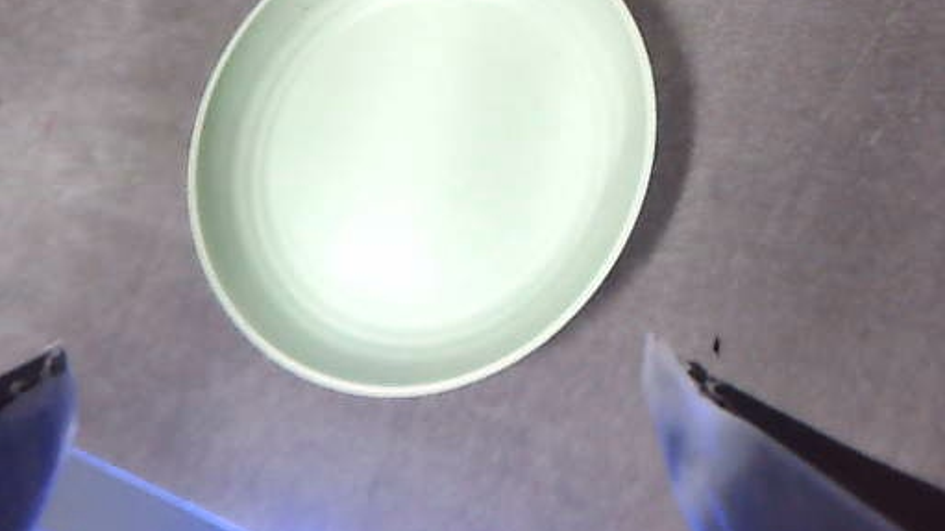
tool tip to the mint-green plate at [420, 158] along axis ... 8.4 inches
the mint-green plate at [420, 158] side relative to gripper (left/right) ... right
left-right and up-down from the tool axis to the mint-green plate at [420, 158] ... right by 0.9 inches, down by 1.2 inches
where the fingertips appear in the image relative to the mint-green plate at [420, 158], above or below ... below
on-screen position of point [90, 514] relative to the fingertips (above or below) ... below
